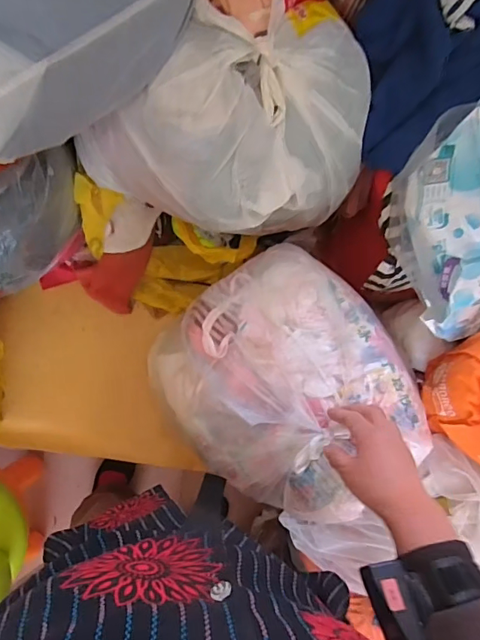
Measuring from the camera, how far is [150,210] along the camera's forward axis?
720 mm

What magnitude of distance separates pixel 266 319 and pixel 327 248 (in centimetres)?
30.5

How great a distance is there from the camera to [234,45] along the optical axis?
56.3cm

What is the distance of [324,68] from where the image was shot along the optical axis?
0.611m

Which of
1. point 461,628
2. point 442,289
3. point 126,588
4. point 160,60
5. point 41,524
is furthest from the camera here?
point 41,524

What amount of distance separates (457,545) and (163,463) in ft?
1.541

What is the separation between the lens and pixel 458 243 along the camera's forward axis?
23.54 inches

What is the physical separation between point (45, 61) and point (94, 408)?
0.492 meters

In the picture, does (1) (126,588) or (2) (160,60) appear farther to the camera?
(2) (160,60)

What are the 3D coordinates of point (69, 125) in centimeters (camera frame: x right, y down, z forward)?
(-18.5, -20.5, 52.4)

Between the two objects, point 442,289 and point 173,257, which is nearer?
point 442,289

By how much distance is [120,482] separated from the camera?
46.71 inches

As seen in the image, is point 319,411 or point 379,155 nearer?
point 319,411

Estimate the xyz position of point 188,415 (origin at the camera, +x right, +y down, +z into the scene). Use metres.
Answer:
(-0.071, 0.133, 0.619)

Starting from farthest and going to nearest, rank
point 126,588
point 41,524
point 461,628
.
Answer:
point 41,524
point 461,628
point 126,588

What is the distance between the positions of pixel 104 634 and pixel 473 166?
0.592 metres

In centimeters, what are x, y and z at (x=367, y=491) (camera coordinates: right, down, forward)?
(12.5, 17.1, 45.0)

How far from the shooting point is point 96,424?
74.6 centimetres

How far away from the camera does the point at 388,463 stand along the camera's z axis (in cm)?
46.2

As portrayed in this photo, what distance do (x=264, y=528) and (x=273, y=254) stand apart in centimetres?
81.6

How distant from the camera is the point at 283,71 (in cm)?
58.5

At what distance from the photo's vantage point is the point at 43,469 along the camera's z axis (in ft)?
3.864

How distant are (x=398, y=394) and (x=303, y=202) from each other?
272 mm
